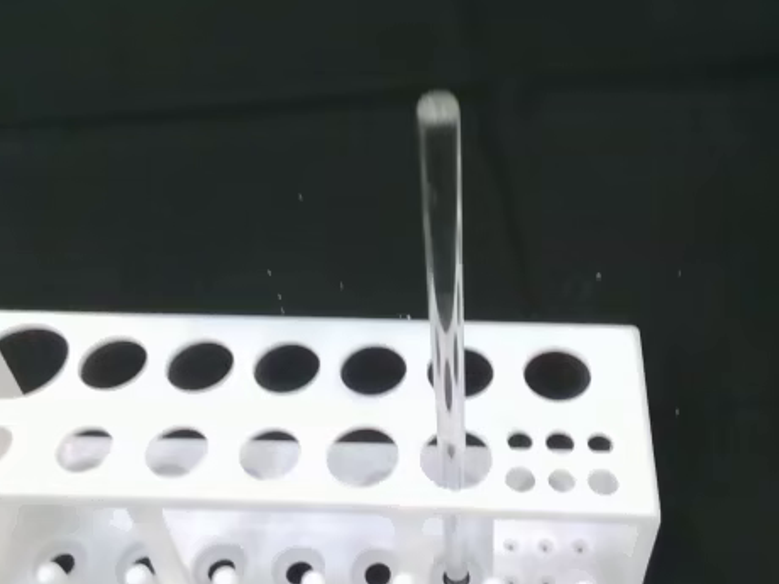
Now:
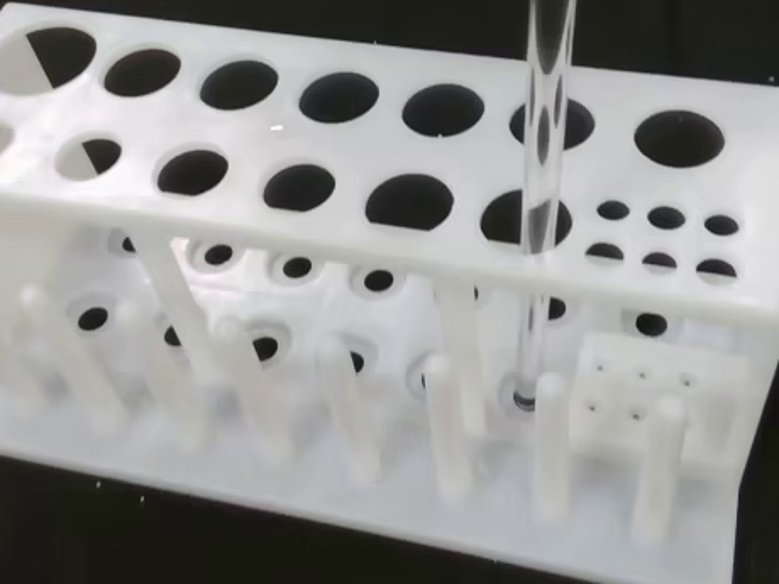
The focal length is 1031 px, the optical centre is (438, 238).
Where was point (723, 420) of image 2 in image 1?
[615, 582]
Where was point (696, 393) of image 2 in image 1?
[589, 559]
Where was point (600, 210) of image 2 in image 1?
[510, 442]
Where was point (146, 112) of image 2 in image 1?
[125, 400]
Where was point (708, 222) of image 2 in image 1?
[590, 442]
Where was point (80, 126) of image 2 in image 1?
[70, 421]
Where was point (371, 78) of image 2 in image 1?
[310, 348]
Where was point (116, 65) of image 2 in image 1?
[88, 359]
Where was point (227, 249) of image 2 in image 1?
hidden
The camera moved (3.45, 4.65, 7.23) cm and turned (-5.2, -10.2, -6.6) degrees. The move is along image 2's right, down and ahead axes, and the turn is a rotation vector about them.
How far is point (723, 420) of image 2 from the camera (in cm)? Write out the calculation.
Match in image 1: (615, 582)
Lens distortion: small
Corrected for the turn = (615, 582) rotated by (5.2, 10.2, 6.6) degrees = (767, 522)
Parallax in y = 522 − 420 = 102 px
Pixels from centre = 522 − 238 = 284 px
Depth = (focal length × move down − pixels from centre × move ahead) / parallax = (1031 × 4.65 − 284 × 7.23) / 102 = (4794.15 − 2053.32) / 102 = 2740.83 / 102 = 26.9 cm
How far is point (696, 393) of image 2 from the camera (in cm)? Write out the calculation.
Match in image 1: (589, 559)
Lens distortion: small
Corrected for the turn = (589, 559) rotated by (5.2, 10.2, 6.6) degrees = (743, 495)
Parallax in y = 495 − 393 = 102 px
Pixels from centre = 495 − 238 = 257 px
Depth = (focal length × move down − pixels from centre × move ahead) / parallax = (1031 × 4.65 − 257 × 7.23) / 102 = (4794.15 − 1858.11) / 102 = 2936.04 / 102 = 28.8 cm
